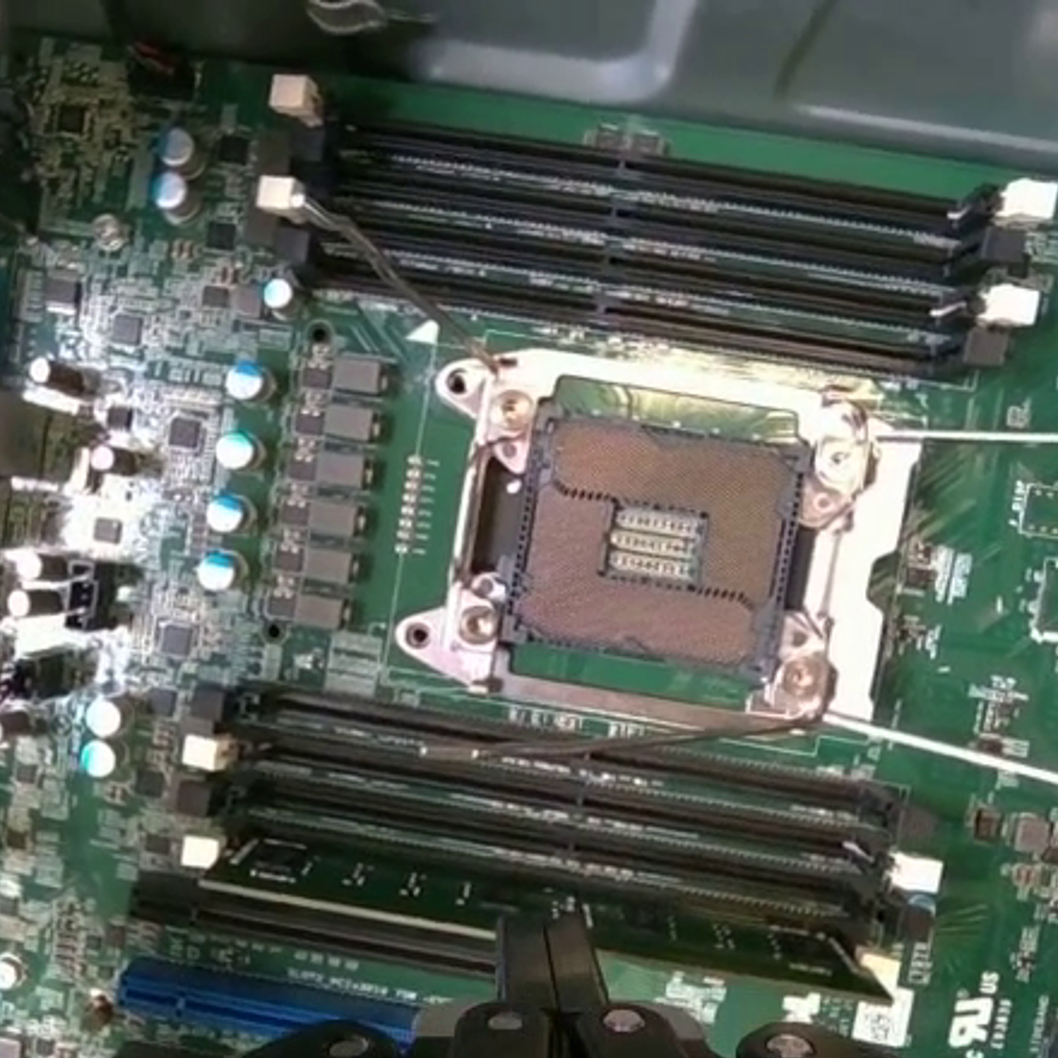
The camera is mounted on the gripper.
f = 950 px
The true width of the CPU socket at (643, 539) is 8.6 centimeters.
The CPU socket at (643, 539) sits 20.7 centimeters from the camera.
